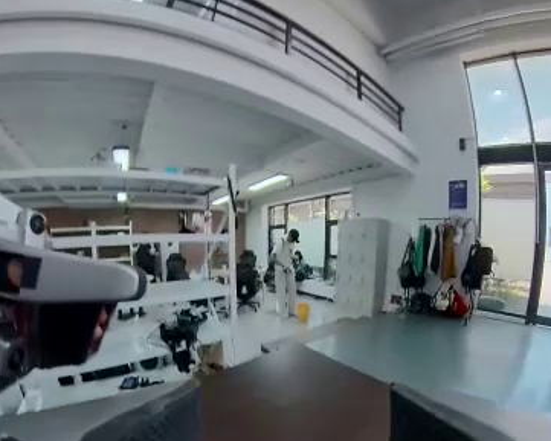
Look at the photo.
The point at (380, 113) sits 3.7 m from the camera.
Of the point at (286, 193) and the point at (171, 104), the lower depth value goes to the point at (171, 104).
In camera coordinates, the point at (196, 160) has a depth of 4.2 m.
